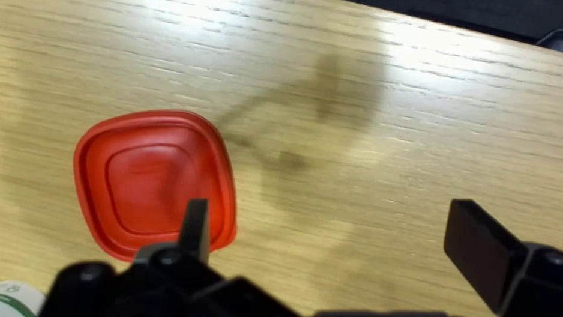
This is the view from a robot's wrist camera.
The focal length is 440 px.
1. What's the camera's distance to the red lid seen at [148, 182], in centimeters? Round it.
32 cm
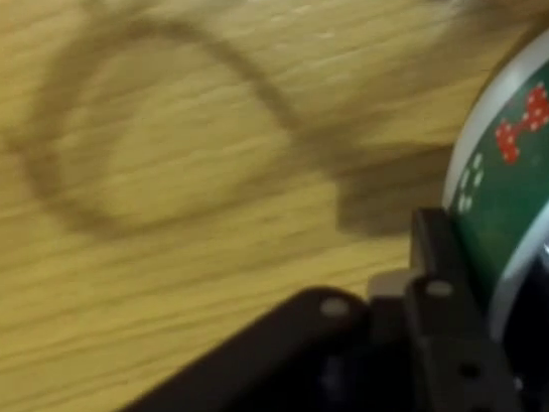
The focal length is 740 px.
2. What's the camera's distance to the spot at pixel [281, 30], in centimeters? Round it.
21 cm
